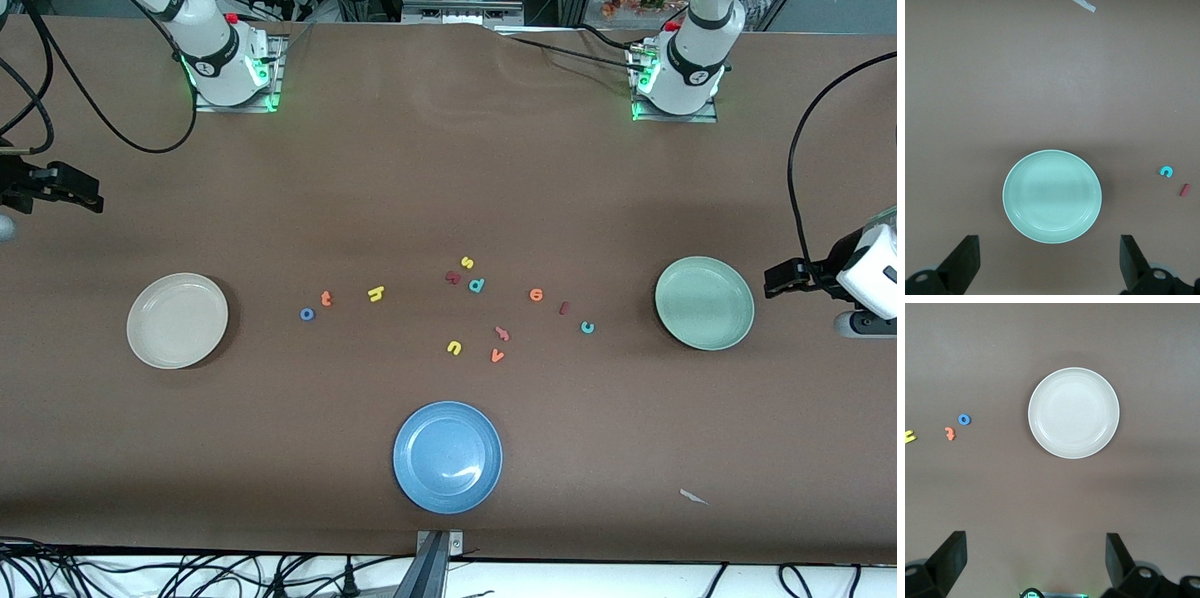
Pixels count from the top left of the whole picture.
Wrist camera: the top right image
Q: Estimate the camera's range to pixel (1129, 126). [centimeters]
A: around 46.9 centimeters
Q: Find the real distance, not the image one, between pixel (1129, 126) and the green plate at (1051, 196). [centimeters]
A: around 21.4 centimeters
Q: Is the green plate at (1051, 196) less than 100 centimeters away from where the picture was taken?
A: yes
